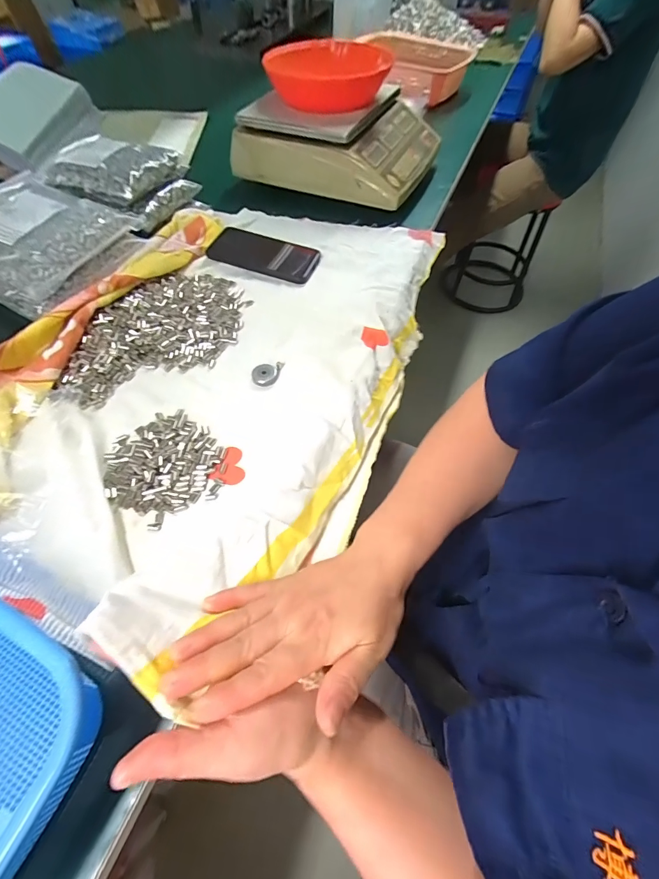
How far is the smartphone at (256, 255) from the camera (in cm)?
56.2
